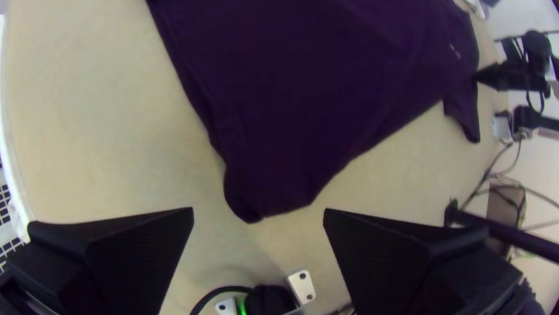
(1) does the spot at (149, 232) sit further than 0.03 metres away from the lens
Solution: Yes
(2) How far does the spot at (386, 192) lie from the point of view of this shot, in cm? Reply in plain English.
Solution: The estimated depth of the spot at (386, 192) from the camera is 25.6 centimetres.
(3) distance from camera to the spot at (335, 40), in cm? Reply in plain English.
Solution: The distance between the lens and the spot at (335, 40) is 21.2 centimetres.
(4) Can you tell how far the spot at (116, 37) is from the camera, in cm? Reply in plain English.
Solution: From where the picture was taken, the spot at (116, 37) is about 15.3 centimetres away.
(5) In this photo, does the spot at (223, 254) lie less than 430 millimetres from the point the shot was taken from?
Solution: Yes
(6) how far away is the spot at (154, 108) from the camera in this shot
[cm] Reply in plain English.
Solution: Measured from the camera, the spot at (154, 108) is 17.4 centimetres away.
